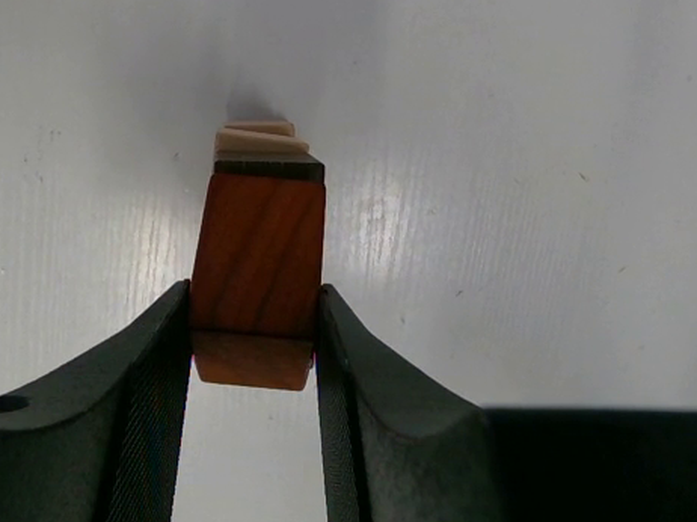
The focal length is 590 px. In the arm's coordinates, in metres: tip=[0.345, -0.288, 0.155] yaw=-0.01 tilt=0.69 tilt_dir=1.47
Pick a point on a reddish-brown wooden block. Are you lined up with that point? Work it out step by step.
Reddish-brown wooden block: at (258, 257)
Going straight down, the gripper lands at: (253, 292)
Error right in the picture ≈ 0.001 m
Error up in the picture ≈ 0.011 m
Picture right, in the arm's axes = (cos(yaw), sin(yaw)) = (cos(-0.01), sin(-0.01)) = (1.000, -0.010)
Picture up, in the arm's axes = (-sin(yaw), cos(yaw)) = (0.010, 1.000)
Move = error right × picture right + error up × picture up = 0.001 × (1.000, -0.010) + 0.011 × (0.010, 1.000) = (0.001, 0.011) m
Goal = tip + move = (0.345, -0.288) + (0.001, 0.011) = (0.346, -0.277) m
Length of the move = √(0.001² + 0.011²) = 0.011 m
Lined up (within 0.02 m)? 0.011 < 0.02, so yes
